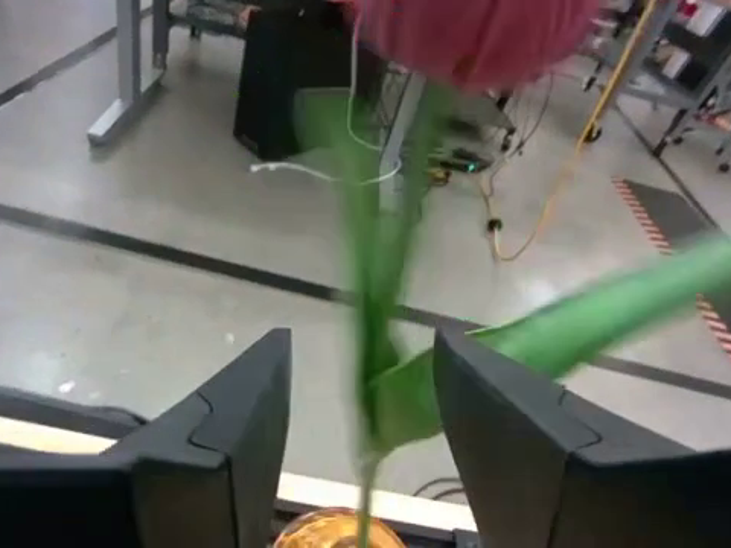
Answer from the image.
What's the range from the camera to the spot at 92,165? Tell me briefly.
In this image, the depth of the spot at 92,165 is roughly 182.6 centimeters.
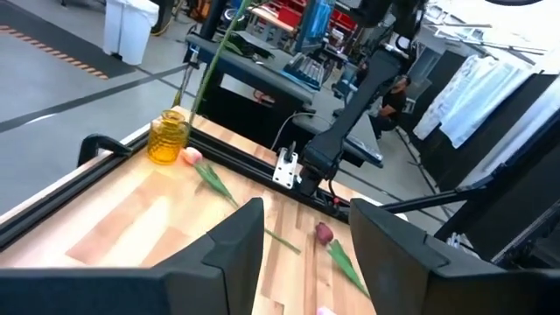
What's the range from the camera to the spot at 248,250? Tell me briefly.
In this image, the depth of the spot at 248,250 is roughly 7.7 centimeters.
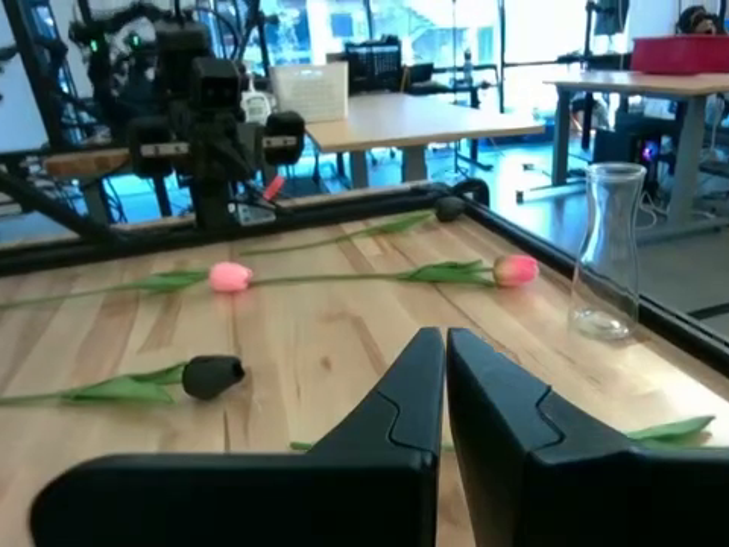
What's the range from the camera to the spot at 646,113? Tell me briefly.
In this image, the depth of the spot at 646,113 is roughly 331.4 centimeters.
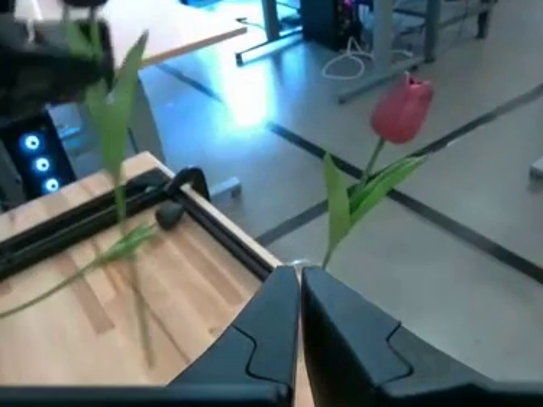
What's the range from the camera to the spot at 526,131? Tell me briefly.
In this image, the depth of the spot at 526,131 is roughly 240.8 centimeters.
